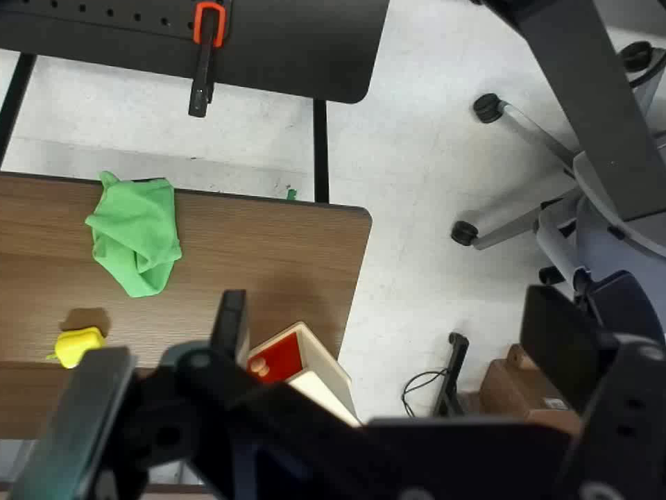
In this image, the depth of the crumpled green towel seen at (135, 235) is roughly 57.3 cm.
In this image, the depth of the red-fronted wooden box seen at (318, 375) is roughly 61.0 cm.
In this image, the depth of the brown worktop seen at (24, 290) is roughly 65.5 cm.
In this image, the depth of the spot at pixel (277, 437) is roughly 8.3 cm.
